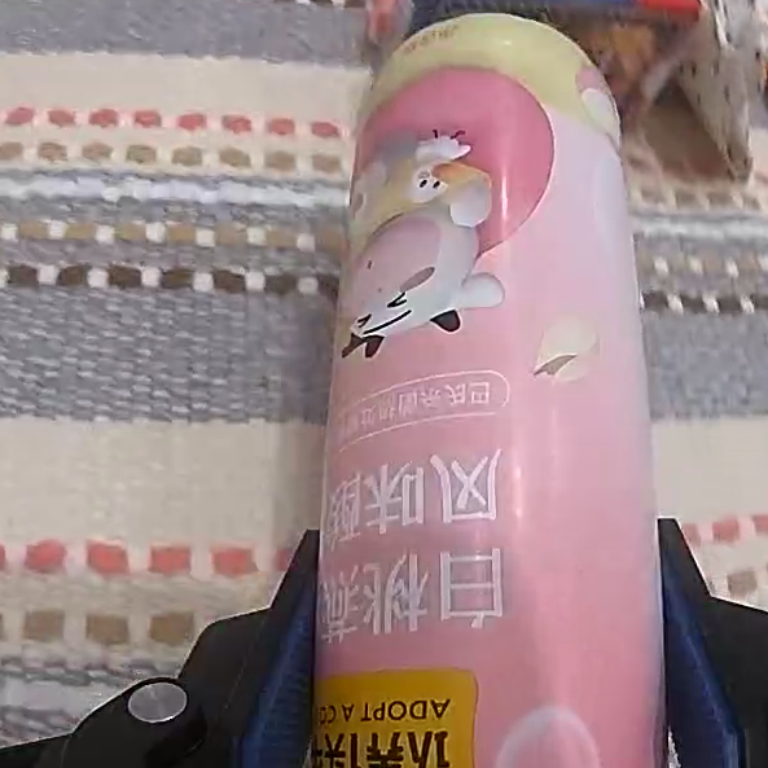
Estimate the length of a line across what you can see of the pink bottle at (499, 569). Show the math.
Physical size ≈ 4.0 cm
Edge pixels: (321, 569), (657, 569)
Size in the image = 657 - 321 = 336 px
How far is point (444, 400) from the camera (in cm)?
9.6
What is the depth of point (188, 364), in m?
0.167
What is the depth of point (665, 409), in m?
0.201
